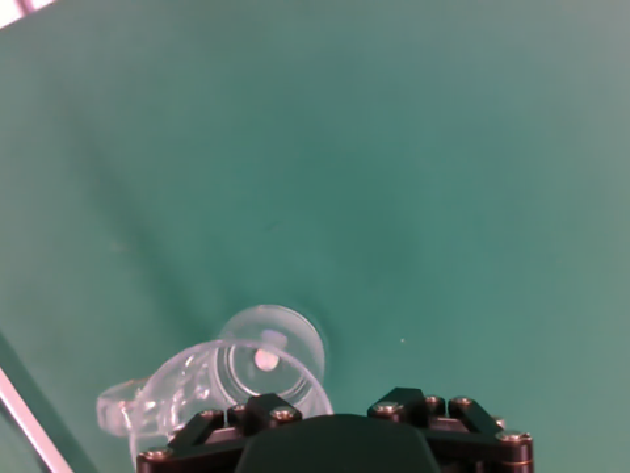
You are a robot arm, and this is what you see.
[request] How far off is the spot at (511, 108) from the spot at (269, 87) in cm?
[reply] 15.4 centimeters
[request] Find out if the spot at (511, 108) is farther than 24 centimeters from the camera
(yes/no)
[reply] yes
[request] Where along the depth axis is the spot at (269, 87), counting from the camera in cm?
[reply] 38.0 centimeters
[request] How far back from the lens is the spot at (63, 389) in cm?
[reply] 40.2 centimeters
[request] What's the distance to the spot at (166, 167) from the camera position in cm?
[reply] 38.7 centimeters
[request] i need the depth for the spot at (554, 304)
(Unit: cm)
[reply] 38.2 centimeters
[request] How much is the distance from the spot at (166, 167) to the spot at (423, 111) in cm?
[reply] 16.9 centimeters
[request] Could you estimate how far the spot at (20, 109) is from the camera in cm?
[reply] 38.9 centimeters
